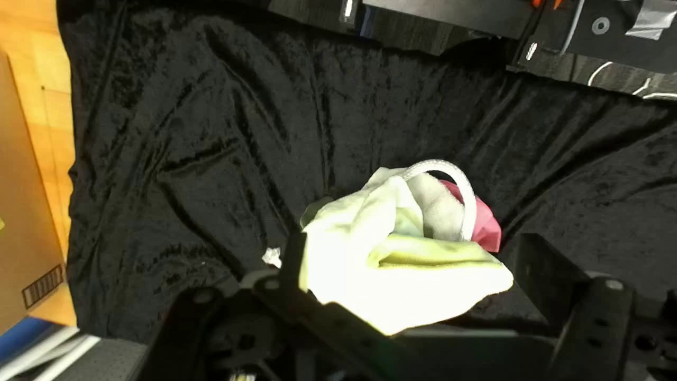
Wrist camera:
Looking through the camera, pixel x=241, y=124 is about 538 millimeters away.
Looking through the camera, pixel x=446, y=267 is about 421 millimeters away.
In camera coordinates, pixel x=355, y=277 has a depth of 440 millimeters.
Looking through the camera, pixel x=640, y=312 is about 111 millimeters away.
